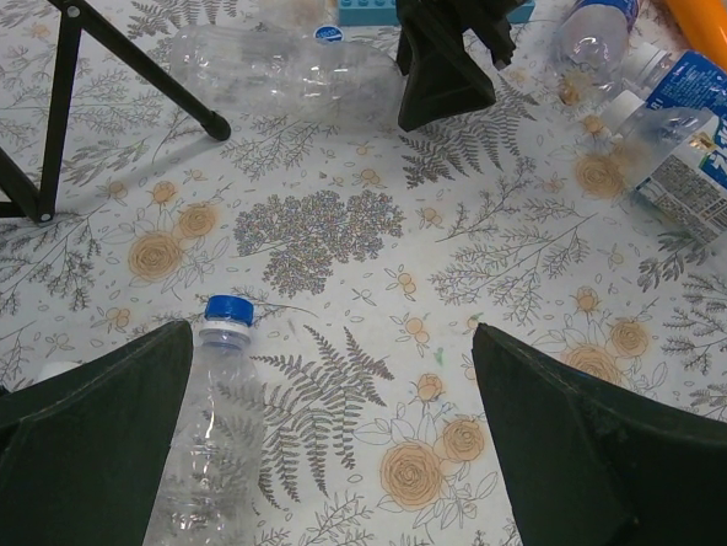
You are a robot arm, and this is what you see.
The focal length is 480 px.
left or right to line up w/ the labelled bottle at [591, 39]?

right

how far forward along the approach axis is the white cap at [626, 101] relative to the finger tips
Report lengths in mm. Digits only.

267

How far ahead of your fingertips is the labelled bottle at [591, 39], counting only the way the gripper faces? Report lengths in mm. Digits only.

310

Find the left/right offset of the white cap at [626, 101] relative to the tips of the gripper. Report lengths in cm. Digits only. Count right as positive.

+22.8

